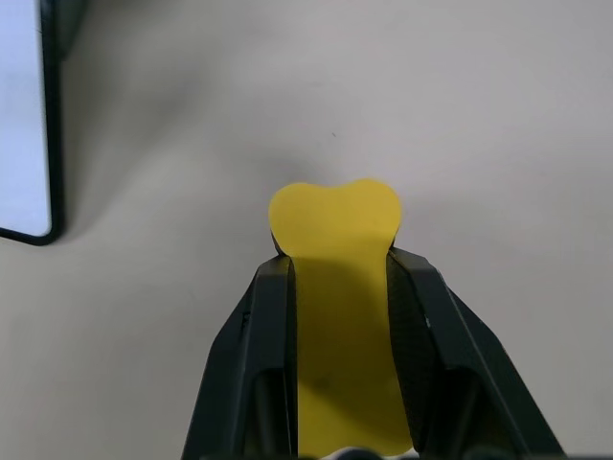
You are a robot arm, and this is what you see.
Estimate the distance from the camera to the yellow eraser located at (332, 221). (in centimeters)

9.4 cm

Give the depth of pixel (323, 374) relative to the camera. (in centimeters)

8.8 cm

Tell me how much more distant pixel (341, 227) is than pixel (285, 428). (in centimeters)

3.0 cm

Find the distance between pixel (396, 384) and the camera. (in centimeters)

8.7 cm

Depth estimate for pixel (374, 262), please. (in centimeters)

9.4 cm

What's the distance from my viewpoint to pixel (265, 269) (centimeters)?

8.5 cm

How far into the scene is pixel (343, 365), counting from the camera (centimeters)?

8.9 cm

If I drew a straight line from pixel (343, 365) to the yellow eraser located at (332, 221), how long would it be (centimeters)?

3.4 cm

